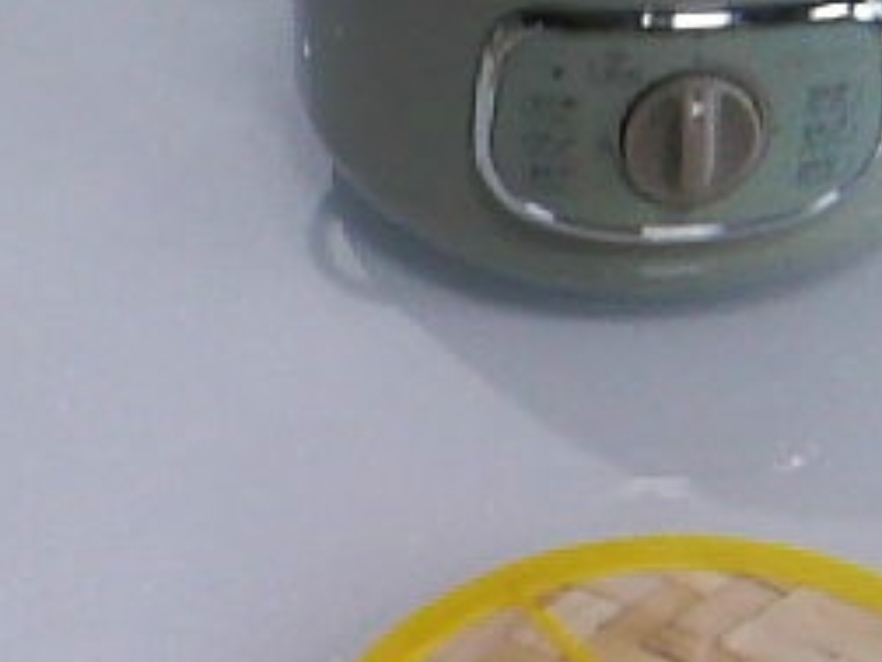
Measuring x from the photo's centre, increasing to the left, is the knob's horizontal error negative or positive?
negative
If a crop mistakenly cut the knob out of the photo, which half was kept, right or left?
left
